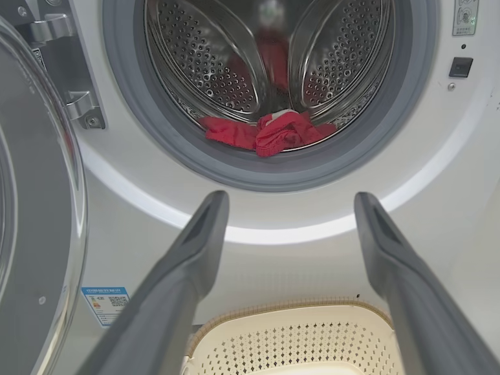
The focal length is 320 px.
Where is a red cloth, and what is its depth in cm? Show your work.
Position in the image: (284, 130)
Edge pixels: (209, 139), (335, 128)
Apparent span = √((335 − 209)² + (139 − 128)²) = 126 px
Physical span ≈ 16.3 cm
Distance = focal length × physical span ÷ apparent span = 320 × 16.3 ÷ 126 = 41.4 cm
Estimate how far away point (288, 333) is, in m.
0.433
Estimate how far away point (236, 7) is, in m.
0.605
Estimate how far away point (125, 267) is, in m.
0.410
